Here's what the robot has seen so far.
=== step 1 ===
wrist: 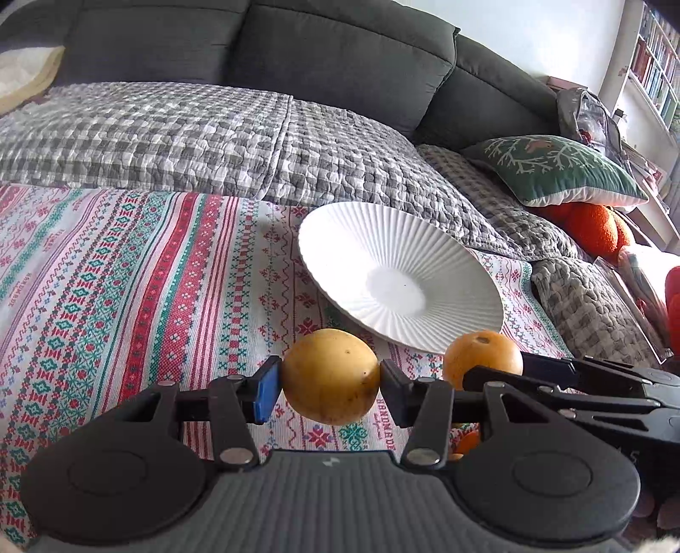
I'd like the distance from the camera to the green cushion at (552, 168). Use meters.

0.467 m

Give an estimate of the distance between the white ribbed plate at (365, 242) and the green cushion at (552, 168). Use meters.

0.455 m

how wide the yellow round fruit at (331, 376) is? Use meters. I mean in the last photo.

0.046 m

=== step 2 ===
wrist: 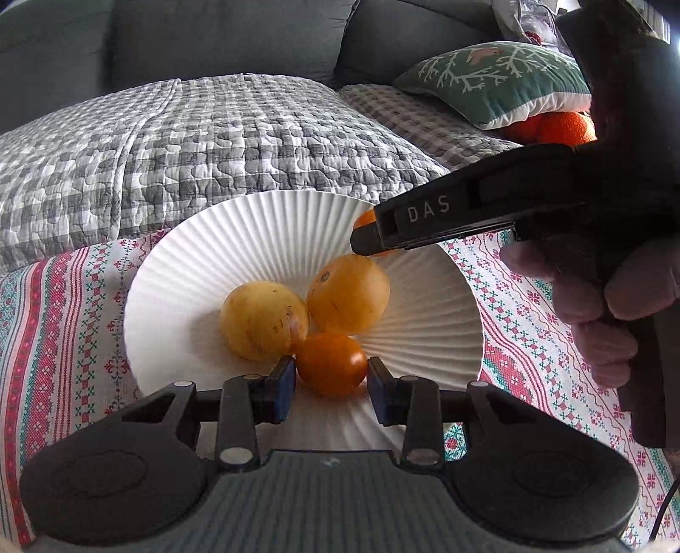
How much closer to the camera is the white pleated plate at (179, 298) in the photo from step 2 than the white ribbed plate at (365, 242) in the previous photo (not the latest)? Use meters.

0.156 m

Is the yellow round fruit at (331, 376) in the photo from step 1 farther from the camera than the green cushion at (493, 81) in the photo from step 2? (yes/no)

no

